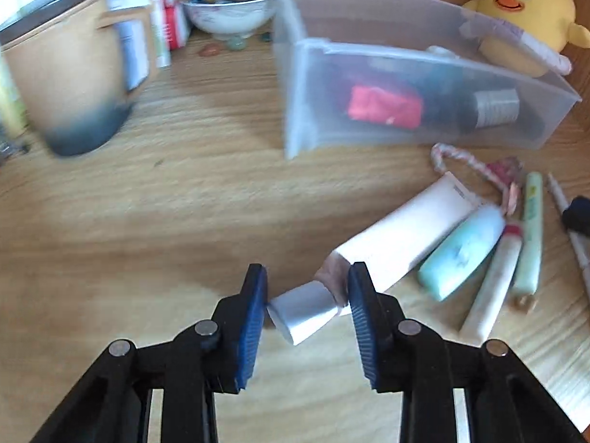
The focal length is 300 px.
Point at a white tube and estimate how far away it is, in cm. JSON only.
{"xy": [494, 281], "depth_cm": 13.1}
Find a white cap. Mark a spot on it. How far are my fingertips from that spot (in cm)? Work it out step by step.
Where the fingertips would meet: at (308, 275), depth ~ 13.1 cm
White cap: at (304, 313), depth ~ 11.4 cm
Forward = object depth - fingertip depth = 11.4 - 13.1 = -1.7 cm
Right of the fingertips ~ -0.1 cm
Down from the fingertips ~ 1.2 cm
Distance = sqrt(forward**2 + right**2 + down**2) = sqrt((-1.7)**2 + (-0.1)**2 + 1.2**2) = 2.1 cm
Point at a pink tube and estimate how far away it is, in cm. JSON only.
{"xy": [410, 233], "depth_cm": 14.3}
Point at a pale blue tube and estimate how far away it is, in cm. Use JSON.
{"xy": [463, 253], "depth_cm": 13.9}
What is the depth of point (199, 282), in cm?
13.2
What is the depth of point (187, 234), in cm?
14.6
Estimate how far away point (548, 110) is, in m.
0.180
